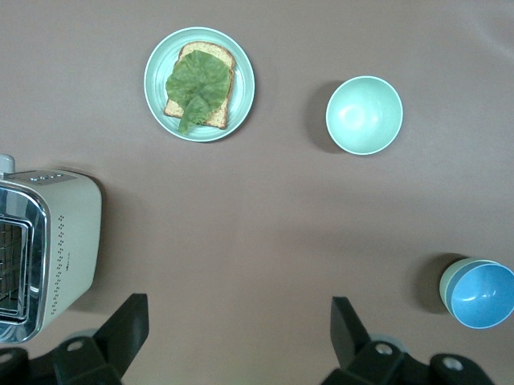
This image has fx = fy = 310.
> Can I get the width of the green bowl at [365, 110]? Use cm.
13.2cm.
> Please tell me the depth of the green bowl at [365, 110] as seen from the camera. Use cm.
58.3cm.
